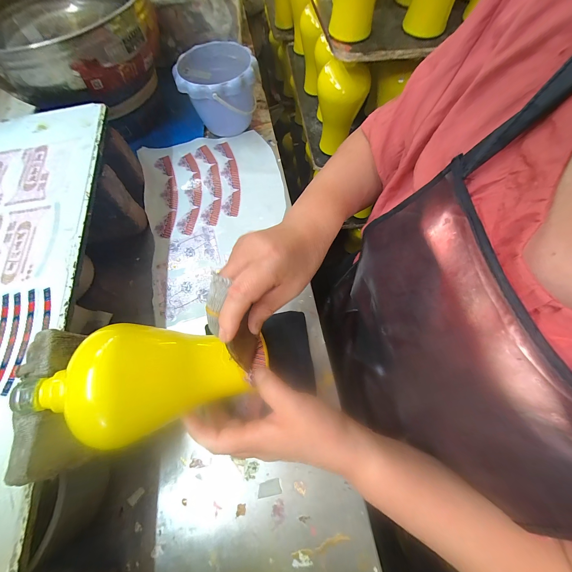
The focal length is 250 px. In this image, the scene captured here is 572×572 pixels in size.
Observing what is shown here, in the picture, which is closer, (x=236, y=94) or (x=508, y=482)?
(x=508, y=482)

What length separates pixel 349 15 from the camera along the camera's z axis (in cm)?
36.9

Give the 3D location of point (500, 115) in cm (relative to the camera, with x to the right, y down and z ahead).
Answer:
(14.7, -11.7, 16.9)

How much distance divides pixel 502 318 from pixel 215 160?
538mm

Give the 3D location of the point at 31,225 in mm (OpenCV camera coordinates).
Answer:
(-318, -76, 309)

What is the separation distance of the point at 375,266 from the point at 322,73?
46.6 centimetres

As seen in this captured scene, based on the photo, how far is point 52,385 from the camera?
20.8cm

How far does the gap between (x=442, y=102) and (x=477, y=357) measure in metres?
0.203

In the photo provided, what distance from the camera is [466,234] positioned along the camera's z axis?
0.173 metres

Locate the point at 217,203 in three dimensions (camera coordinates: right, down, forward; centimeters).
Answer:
(-13.5, -16.3, 48.5)

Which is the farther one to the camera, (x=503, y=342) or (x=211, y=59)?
(x=211, y=59)

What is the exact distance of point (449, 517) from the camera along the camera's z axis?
0.665ft

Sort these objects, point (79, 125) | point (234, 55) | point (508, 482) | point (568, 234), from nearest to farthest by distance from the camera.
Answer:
point (568, 234)
point (508, 482)
point (79, 125)
point (234, 55)

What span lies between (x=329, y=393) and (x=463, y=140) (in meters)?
0.306

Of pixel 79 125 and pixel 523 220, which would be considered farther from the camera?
pixel 79 125

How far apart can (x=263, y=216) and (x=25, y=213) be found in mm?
328

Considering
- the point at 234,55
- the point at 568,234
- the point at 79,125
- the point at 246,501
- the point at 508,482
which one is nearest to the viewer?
the point at 568,234

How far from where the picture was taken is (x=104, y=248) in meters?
0.430

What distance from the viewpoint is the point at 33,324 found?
0.843 feet

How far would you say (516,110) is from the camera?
162 millimetres

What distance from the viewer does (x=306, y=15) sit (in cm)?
59.9

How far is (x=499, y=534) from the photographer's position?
19.4 cm

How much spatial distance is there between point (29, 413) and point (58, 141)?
1.232ft
